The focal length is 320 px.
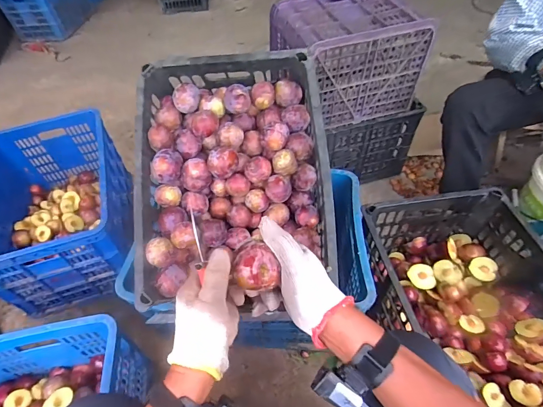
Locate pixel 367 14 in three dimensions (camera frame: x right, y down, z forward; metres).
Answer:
(0.253, -0.507, 0.905)

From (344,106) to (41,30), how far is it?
85.31 inches

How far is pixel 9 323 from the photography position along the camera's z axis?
34.53 inches

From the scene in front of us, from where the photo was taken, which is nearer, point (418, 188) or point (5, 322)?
point (5, 322)

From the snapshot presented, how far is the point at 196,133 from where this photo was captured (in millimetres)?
630

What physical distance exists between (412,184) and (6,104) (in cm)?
198.8

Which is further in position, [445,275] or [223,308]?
[445,275]

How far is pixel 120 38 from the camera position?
199.0 cm

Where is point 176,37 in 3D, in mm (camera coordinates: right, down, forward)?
(-592, -1029, 1994)

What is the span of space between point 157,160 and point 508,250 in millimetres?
832

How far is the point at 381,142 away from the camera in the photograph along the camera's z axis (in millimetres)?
1128

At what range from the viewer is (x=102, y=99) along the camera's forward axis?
4.911ft

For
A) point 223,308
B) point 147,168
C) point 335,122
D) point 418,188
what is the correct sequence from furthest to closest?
point 418,188 > point 335,122 > point 147,168 > point 223,308

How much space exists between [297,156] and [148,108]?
32.2 cm

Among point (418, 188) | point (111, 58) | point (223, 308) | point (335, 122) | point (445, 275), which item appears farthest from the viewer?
point (111, 58)

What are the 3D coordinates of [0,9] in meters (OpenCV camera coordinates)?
(-1.776, -1.271, 2.014)

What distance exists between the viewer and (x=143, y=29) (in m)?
2.036

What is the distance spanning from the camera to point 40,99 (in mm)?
1654

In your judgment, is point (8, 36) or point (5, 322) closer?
point (5, 322)

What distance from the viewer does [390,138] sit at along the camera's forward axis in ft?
3.715

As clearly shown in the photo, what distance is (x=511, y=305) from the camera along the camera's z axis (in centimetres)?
73.4

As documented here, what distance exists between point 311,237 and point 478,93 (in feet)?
1.901

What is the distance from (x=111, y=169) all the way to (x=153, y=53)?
4.114 ft
